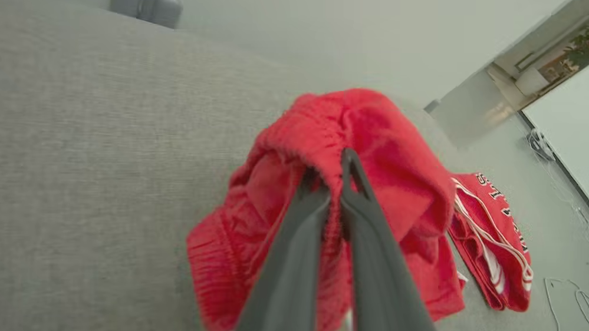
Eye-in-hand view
camera range to the spot at pixel 59,295: 139 millimetres.
dist the spot at pixel 581,46 to the spot at pixel 292,20: 4416 millimetres.
depth to the spot at pixel 198,30: 579 millimetres.
